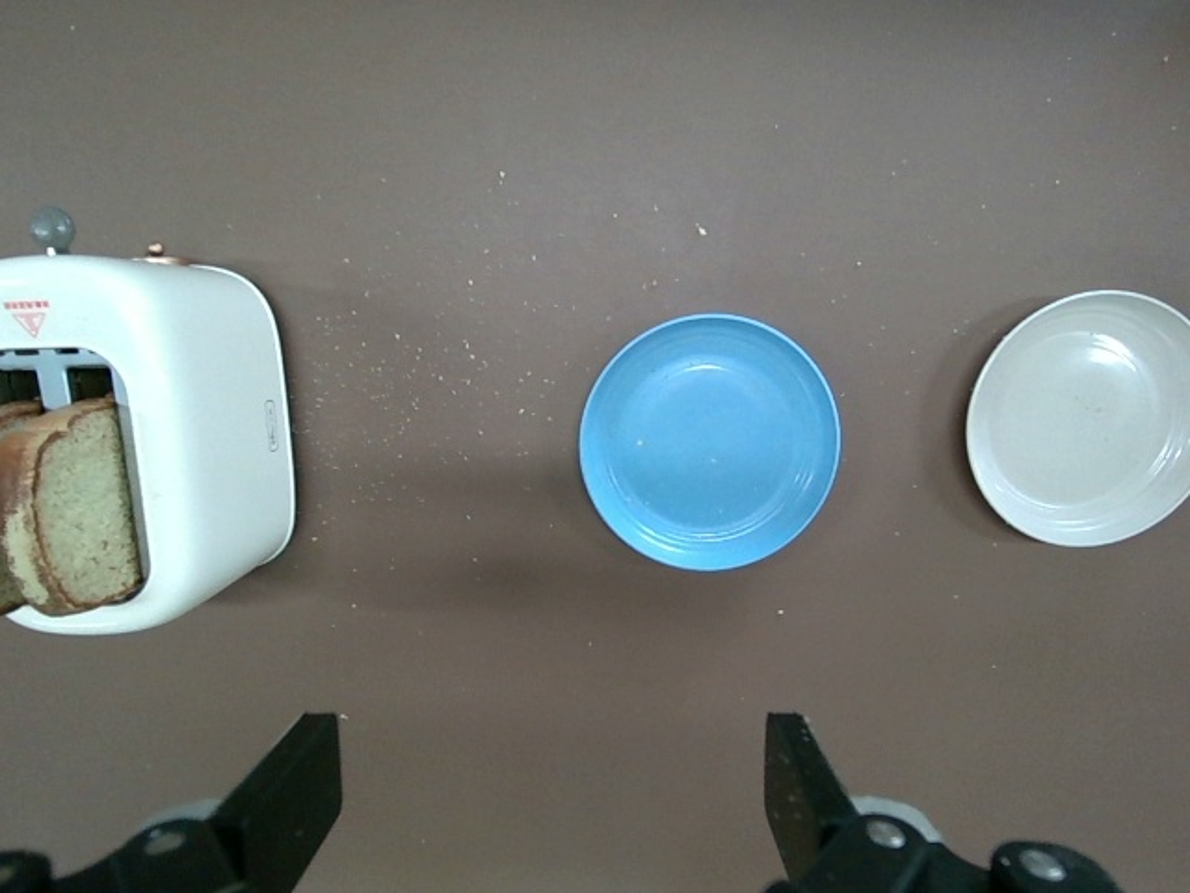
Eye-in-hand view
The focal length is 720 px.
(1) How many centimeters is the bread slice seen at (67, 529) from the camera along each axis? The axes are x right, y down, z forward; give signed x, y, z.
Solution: (-27.4, 3.8, 36.6)
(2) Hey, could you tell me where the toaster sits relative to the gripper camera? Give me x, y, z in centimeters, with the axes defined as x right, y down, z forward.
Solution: (-24.7, -6.9, 41.4)
